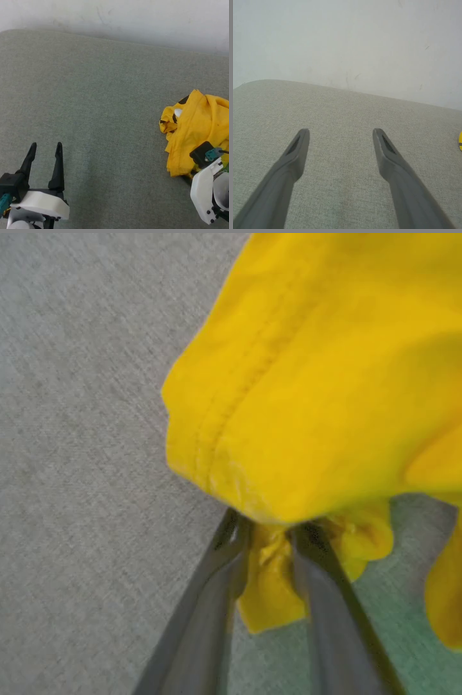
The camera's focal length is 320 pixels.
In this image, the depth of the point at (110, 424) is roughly 10cm.
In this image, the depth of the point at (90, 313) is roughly 11cm.
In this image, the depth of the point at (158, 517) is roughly 10cm.
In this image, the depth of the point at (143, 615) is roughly 10cm.
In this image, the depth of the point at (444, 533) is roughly 8cm.
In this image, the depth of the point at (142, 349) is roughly 10cm.
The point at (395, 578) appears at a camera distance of 8cm.
